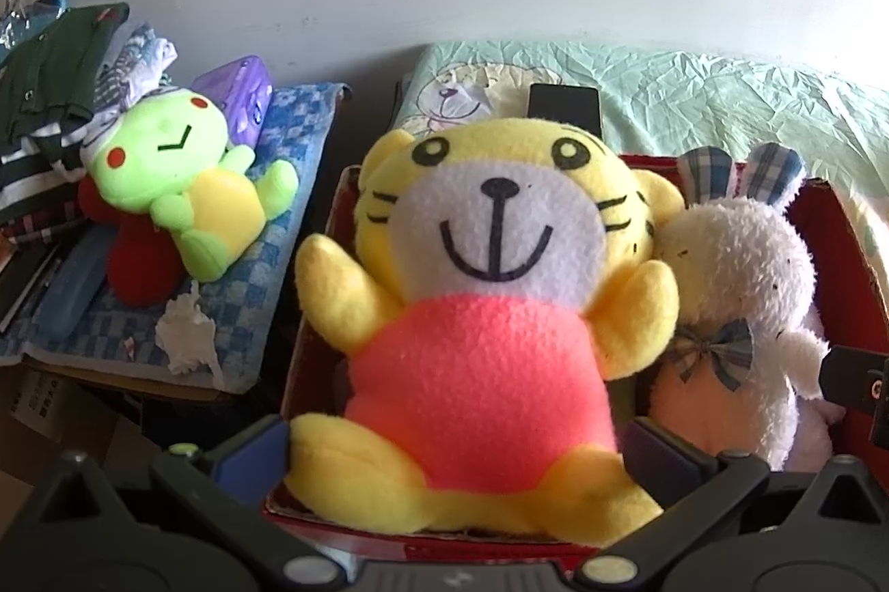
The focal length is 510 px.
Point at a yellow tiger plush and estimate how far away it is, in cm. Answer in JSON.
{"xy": [506, 286], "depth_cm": 16.3}
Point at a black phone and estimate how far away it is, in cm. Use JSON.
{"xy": [570, 104], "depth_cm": 47.4}
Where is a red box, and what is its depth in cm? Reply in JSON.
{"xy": [848, 296], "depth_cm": 22.3}
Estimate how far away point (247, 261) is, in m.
0.41
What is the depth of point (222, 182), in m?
0.39
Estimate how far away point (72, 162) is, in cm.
42.4
